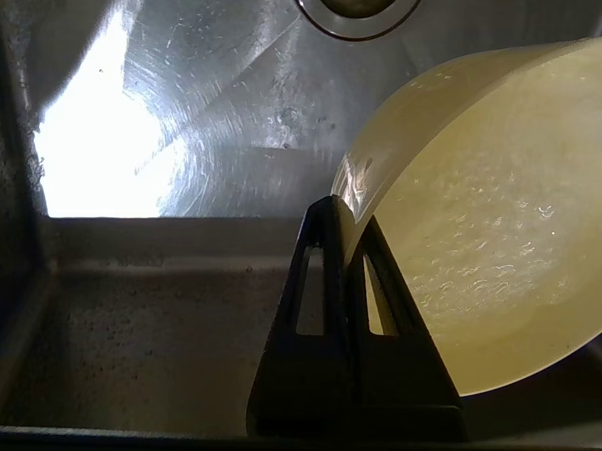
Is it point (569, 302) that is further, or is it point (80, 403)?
point (80, 403)

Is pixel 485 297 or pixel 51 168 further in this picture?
pixel 51 168

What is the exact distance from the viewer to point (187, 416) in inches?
10.57

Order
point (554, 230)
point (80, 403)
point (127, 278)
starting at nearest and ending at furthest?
point (554, 230)
point (80, 403)
point (127, 278)

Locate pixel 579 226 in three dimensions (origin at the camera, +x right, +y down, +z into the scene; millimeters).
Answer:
(116, 0, 170)

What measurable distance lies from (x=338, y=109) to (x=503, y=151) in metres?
0.21

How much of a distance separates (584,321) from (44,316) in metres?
0.35

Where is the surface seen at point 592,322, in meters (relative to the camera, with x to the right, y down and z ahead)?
(0.121, 0.041, 0.169)

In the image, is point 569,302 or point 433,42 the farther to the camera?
point 433,42

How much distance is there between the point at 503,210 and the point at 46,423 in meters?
0.29

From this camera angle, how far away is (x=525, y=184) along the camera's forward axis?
0.544ft

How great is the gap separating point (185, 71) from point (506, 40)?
0.28 metres

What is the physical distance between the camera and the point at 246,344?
0.33m

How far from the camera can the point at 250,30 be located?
1.014 feet

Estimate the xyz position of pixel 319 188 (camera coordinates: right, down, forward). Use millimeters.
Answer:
(17, -35, 385)

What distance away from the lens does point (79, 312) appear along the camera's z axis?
322 mm

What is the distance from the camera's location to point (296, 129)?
355 mm

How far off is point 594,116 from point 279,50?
0.778ft

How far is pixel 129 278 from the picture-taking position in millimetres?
362

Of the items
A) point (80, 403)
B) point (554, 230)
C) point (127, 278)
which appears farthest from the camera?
point (127, 278)

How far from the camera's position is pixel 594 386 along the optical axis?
0.35 meters

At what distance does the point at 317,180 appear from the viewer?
381 millimetres
